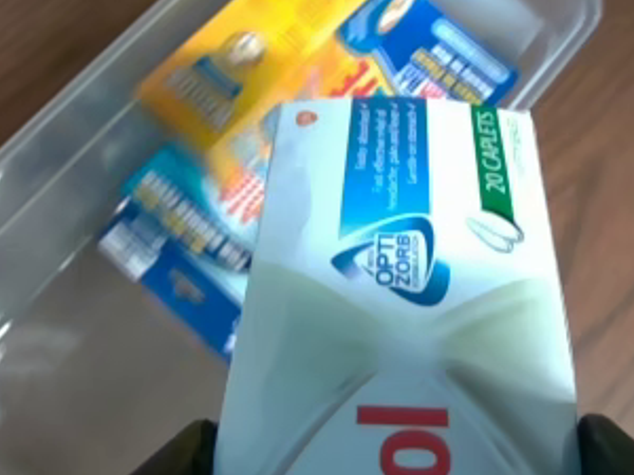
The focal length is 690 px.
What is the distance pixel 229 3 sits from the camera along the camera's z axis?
27.7 cm

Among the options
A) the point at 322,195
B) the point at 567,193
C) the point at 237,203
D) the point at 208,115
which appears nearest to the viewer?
the point at 322,195

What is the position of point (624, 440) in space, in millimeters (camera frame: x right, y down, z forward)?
(37, 25, 81)

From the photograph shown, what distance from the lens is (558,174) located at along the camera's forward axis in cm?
35.1

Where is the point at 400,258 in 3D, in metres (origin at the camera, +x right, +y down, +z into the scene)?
(0.012, 0.003, 0.097)

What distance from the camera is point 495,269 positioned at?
0.316 feet

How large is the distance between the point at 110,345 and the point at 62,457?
0.172 feet

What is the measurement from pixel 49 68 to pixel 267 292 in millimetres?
308

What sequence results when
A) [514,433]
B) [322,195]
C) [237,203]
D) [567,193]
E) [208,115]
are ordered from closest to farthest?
[514,433] < [322,195] < [208,115] < [237,203] < [567,193]

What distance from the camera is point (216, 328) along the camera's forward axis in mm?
323

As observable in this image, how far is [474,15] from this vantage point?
12.37 inches

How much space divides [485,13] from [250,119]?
12.5 centimetres

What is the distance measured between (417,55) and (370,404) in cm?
26.7

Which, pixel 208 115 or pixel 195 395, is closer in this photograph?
pixel 208 115

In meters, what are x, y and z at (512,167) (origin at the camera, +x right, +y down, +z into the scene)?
(0.031, -0.011, 0.108)

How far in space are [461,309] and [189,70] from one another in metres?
0.204

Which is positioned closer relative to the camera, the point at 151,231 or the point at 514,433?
the point at 514,433

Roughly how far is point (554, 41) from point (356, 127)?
211 millimetres

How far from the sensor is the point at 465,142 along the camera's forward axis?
0.111m

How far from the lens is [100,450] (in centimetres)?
32.4

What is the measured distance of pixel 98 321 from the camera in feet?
1.099

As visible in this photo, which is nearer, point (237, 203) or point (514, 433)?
point (514, 433)

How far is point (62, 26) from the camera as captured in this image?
366 millimetres
